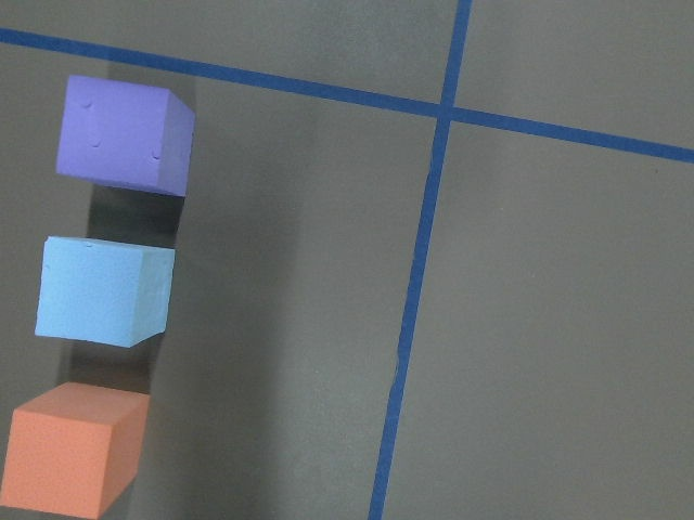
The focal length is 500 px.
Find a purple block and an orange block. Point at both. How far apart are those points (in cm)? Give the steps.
Purple block: pixel (126, 134), depth ~ 30.4 cm
Orange block: pixel (76, 436), depth ~ 30.4 cm
Gap in the image plane ~ 18.6 cm
Depth gap = 30.4 - 30.4 = 0.0 cm
Straight-line distance = sqrt(gap in the image plane**2 + depth gap**2) = sqrt(18.6**2 + 0.0**2) = 18.6 cm
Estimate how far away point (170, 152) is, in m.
0.32
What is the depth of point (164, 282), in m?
0.35
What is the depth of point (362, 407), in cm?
37.6
